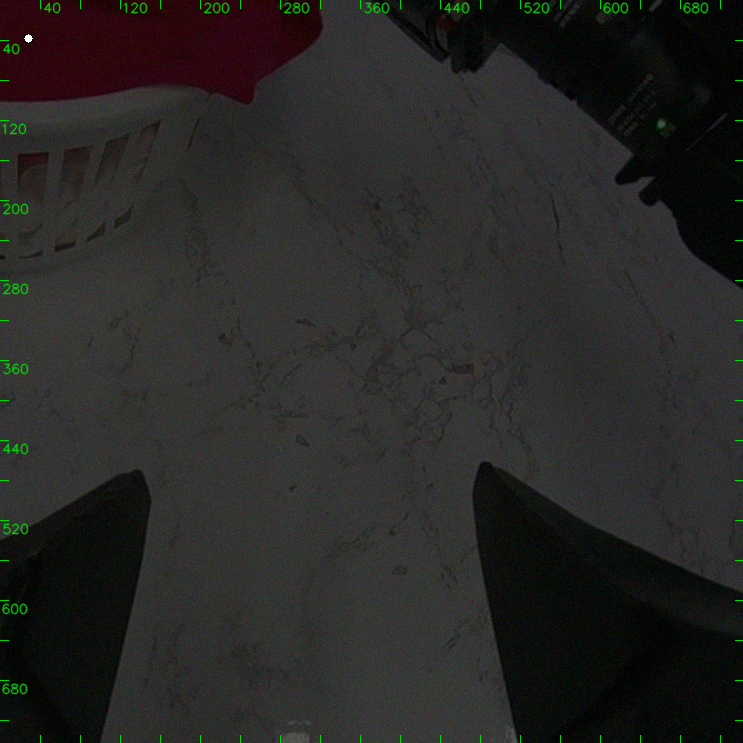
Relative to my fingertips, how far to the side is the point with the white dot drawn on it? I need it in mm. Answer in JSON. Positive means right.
{"right_mm": -140}
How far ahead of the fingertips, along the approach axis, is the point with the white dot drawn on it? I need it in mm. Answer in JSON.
{"result_mm": 273}
